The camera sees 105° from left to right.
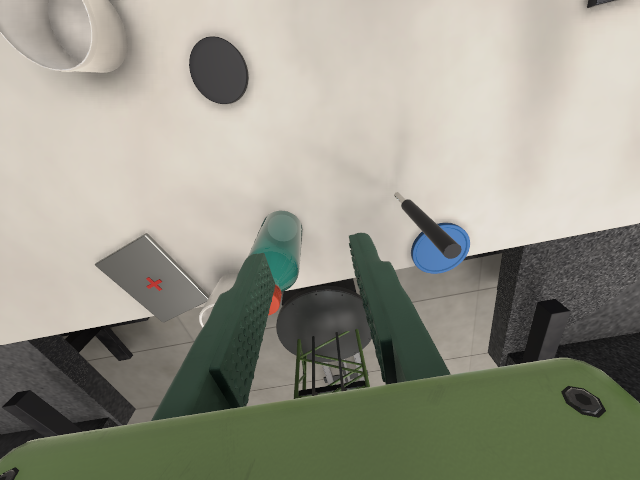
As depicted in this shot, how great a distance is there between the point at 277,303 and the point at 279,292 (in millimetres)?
13

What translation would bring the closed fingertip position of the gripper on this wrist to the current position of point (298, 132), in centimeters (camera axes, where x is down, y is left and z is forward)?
(-15.5, 2.4, 19.5)

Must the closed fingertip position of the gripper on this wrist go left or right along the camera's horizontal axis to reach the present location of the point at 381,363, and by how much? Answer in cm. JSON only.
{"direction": "right", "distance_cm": 2.4}

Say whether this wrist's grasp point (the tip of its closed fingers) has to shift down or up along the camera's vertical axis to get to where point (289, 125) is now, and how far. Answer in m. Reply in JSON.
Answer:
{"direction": "up", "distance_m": 0.163}

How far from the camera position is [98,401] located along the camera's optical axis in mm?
1057

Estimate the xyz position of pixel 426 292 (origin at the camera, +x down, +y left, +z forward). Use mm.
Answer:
(311, -630, 1466)

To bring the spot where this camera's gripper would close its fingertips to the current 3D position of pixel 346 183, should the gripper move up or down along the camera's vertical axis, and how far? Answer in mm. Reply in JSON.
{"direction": "up", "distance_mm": 93}

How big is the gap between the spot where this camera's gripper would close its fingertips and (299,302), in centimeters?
103.3

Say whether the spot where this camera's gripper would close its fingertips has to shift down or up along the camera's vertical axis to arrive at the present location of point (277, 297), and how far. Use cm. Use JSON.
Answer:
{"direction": "down", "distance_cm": 5.1}

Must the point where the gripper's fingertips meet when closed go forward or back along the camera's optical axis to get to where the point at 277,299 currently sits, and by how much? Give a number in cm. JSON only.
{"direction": "forward", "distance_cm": 10.2}

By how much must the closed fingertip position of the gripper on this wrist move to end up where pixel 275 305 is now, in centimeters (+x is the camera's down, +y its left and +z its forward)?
(5.9, 4.0, 10.5)

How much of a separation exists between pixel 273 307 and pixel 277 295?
13 mm

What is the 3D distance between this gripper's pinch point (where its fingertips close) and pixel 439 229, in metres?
0.16

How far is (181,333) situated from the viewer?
1.57 meters

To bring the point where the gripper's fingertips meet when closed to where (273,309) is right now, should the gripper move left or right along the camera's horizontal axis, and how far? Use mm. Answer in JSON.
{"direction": "left", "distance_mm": 42}

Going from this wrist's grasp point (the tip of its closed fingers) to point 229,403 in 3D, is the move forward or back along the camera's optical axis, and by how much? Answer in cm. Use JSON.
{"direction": "back", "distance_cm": 6.8}

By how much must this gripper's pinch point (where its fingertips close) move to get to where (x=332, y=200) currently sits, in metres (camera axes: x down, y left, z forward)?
(-0.069, -0.025, 0.243)

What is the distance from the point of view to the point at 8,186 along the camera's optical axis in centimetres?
36.5

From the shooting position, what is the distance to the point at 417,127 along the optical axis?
342mm

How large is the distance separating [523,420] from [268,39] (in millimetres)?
379
